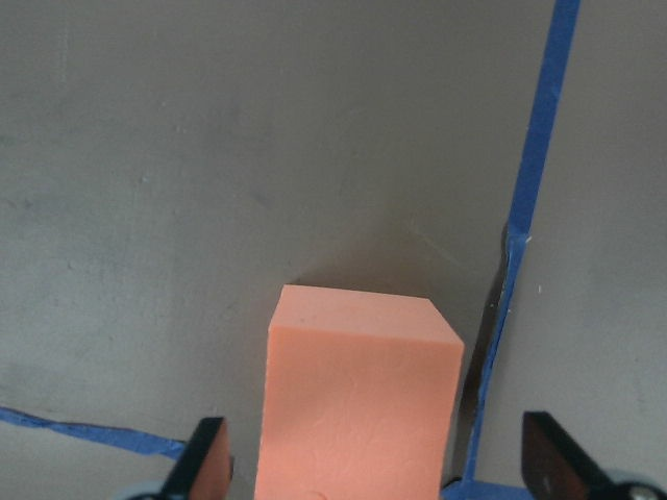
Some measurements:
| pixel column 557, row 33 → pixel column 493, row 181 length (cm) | 6 |
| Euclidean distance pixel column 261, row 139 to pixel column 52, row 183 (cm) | 9 |
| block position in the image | column 360, row 407 |
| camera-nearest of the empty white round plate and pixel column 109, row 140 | not in view |
